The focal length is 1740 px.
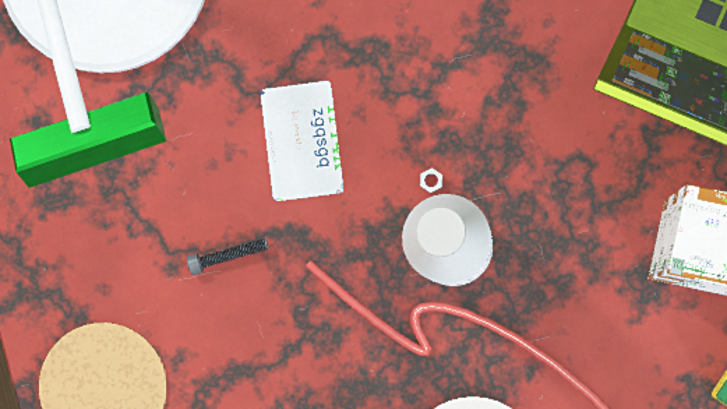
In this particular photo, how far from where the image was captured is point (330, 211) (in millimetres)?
1324

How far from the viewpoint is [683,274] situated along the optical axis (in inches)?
44.57

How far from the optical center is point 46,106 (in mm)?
1347

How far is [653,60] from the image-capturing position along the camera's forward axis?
47.67 inches

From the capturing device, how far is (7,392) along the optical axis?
1999 mm

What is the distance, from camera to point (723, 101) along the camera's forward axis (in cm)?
117.0

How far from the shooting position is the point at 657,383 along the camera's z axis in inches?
50.98

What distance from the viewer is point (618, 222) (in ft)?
4.28

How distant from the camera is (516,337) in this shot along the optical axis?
129.9 cm
